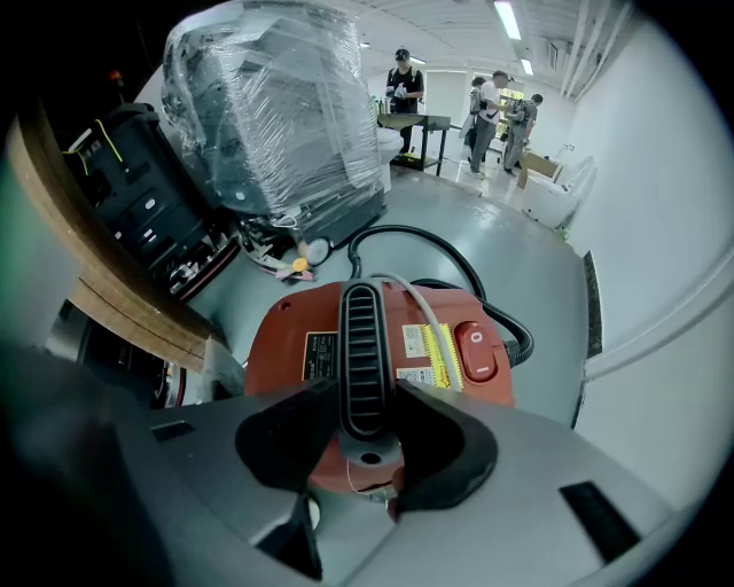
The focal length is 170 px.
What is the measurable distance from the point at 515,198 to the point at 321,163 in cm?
250.7

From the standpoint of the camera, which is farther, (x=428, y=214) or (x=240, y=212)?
(x=428, y=214)

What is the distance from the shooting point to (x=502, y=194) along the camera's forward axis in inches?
68.45

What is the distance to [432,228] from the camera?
90.5 cm

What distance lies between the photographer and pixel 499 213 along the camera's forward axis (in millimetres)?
1020

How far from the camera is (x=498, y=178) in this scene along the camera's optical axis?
6.850 ft

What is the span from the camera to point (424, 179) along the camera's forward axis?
1.347m

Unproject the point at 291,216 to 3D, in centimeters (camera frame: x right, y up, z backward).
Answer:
(-27.7, 28.4, -56.8)

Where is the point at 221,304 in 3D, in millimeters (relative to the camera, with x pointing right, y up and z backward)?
(-712, -48, -698)

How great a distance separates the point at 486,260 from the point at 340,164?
791 millimetres

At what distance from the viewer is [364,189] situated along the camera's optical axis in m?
0.742

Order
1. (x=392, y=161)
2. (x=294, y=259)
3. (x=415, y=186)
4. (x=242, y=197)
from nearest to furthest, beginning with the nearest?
(x=242, y=197), (x=294, y=259), (x=415, y=186), (x=392, y=161)

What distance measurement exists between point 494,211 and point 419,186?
2.036ft

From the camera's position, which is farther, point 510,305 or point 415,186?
point 415,186

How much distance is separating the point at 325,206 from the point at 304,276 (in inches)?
11.67

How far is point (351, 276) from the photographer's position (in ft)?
2.325

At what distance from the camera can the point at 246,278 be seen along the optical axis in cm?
78.3

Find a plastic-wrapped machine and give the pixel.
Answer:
[276, 104]
